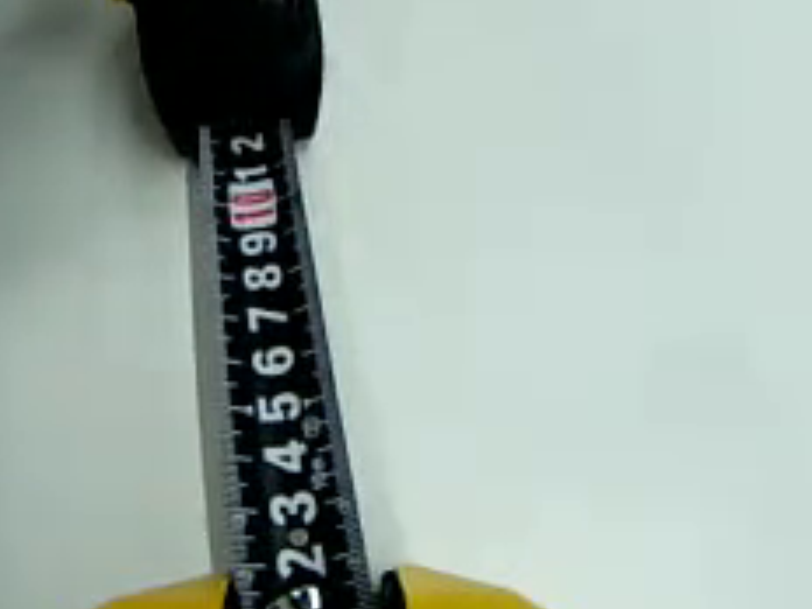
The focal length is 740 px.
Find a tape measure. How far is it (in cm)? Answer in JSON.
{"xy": [288, 526], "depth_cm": 12.3}
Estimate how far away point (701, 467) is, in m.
0.133
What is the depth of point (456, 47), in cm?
21.6
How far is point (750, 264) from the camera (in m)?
0.163
